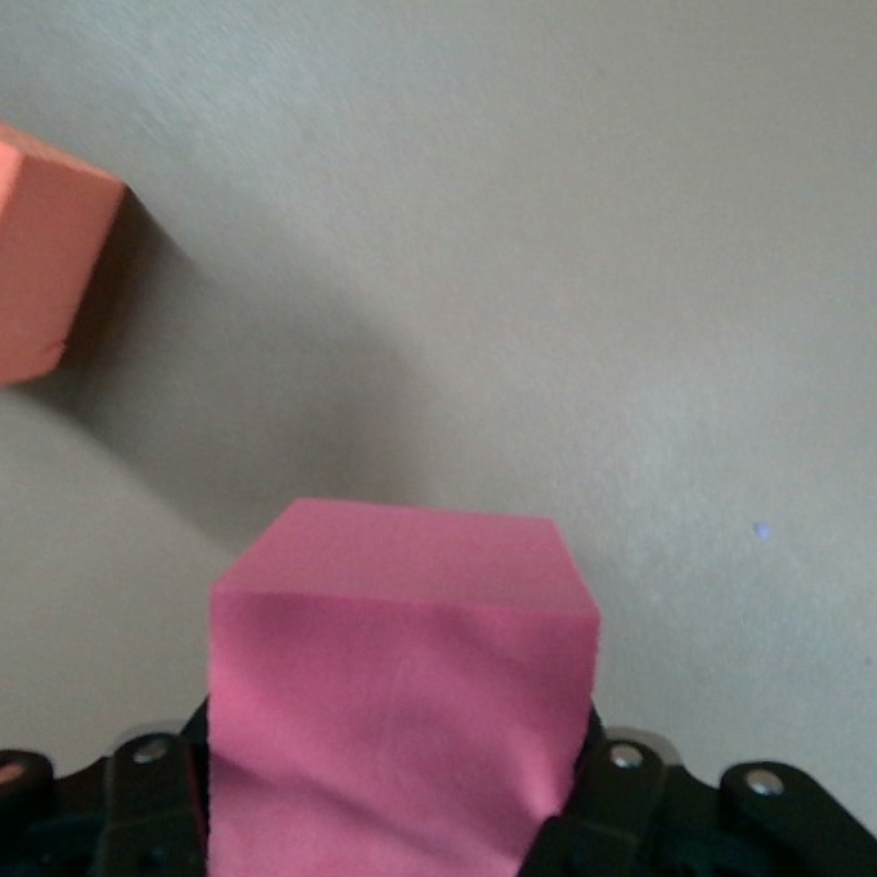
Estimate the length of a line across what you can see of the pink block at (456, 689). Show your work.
True size ≈ 5.8 cm
Opposite edges: (210, 688), (589, 690)
Size in pixels = sqrt((589 - 210)^2 + (690 - 688)^2) = 379 px
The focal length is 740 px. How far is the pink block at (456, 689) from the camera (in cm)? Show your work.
Depth = focal length * true size / size in pixels = 740 * 5.8 / 379 = 11.3 cm
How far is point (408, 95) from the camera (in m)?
0.215
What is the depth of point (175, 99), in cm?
21.2
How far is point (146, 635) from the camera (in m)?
0.244
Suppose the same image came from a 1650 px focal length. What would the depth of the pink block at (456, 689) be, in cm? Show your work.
Depth = focal length * true size / size in pixels = 1650 * 5.8 / 379 = 25.3 cm
